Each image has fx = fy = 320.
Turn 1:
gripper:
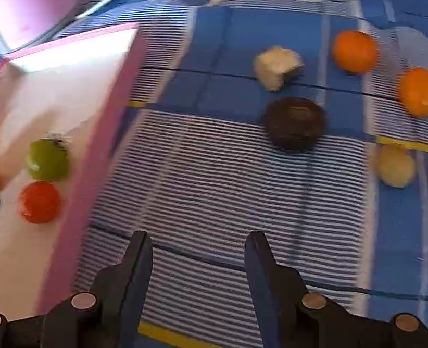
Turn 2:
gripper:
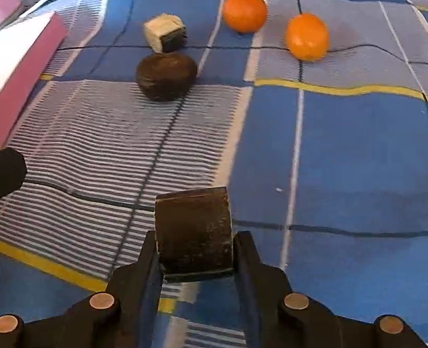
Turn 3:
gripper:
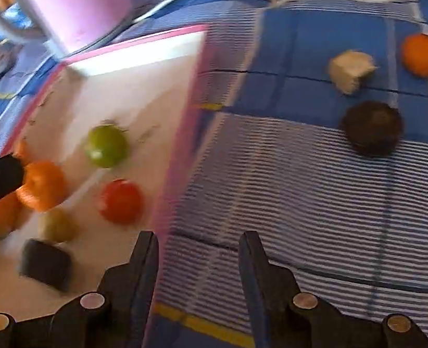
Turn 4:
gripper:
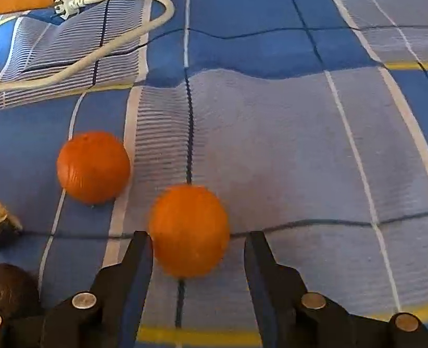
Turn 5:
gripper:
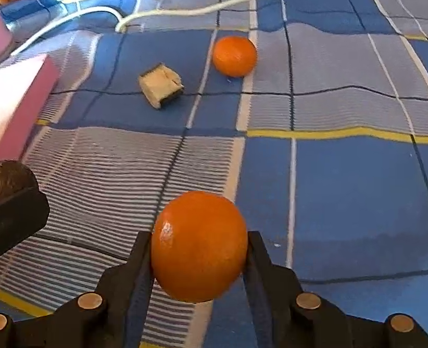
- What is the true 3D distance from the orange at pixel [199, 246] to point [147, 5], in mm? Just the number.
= 401
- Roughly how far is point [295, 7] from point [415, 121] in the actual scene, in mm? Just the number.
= 210
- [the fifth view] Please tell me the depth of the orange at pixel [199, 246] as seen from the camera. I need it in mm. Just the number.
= 100
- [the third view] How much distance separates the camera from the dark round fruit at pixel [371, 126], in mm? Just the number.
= 186
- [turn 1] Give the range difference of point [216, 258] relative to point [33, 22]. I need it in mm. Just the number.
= -158
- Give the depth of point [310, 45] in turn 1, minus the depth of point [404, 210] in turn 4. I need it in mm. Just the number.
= 130
